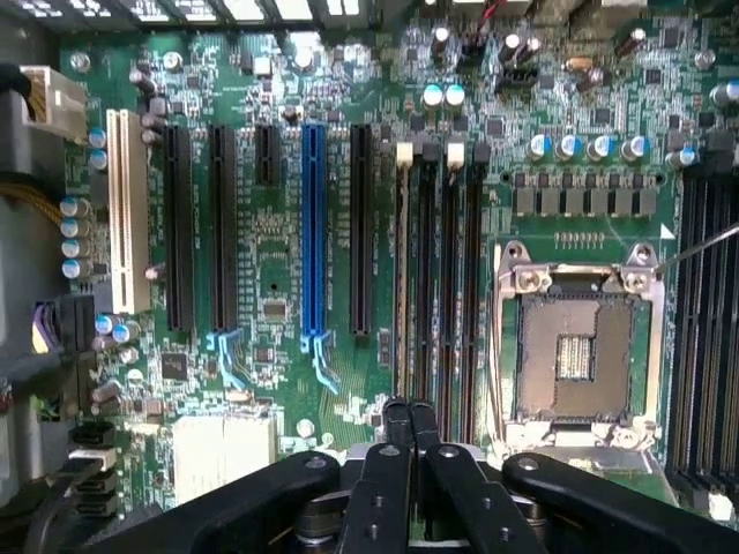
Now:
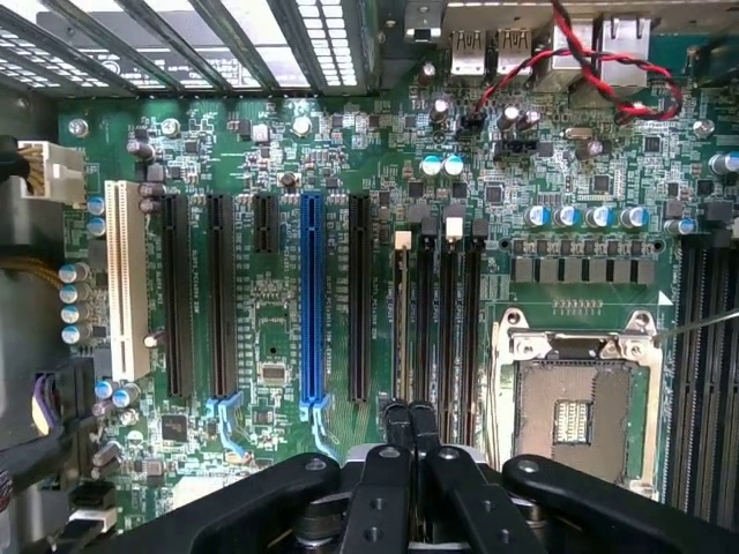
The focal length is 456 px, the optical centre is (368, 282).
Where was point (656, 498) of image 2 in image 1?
[659, 436]
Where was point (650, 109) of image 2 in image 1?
[651, 40]
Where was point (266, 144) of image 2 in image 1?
[268, 78]
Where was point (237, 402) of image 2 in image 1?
[237, 338]
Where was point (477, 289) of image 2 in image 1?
[478, 222]
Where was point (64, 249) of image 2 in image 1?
[65, 185]
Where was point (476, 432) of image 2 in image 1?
[478, 368]
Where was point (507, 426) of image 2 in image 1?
[509, 361]
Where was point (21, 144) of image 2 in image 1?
[23, 69]
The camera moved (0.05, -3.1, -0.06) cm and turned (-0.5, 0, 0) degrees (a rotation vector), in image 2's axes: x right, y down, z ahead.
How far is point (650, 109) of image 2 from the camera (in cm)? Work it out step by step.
Match in image 1: (651, 40)
Lens distortion: small
Corrected for the turn = (651, 40) rotated by (0.5, 0, 0) degrees = (652, 35)
Shift in y = 35 - 109 = -74 px
Pixels from centre = 35 - 282 = -247 px
Depth = (focal length × move down - pixels from centre × move ahead) / shift = (456 × (-3.1) - (-247) × (-0.06)) / (-74) = (-1413.6 - 14.82) / (-74) = -1428.42 / (-74) = 19.3 cm
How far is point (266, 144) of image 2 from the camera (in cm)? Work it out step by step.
Match in image 1: (268, 78)
Lens distortion: small
Corrected for the turn = (268, 78) rotated by (0.5, 0, 0) degrees = (268, 73)
Shift in y = 73 - 144 = -71 px
Pixels from centre = 73 - 282 = -209 px
Depth = (focal length × move down - pixels from centre × move ahead) / shift = (456 × (-3.1) - (-209) × (-0.06)) / (-71) = (-1413.6 - 12.54) / (-71) = -1426.14 / (-71) = 20.1 cm
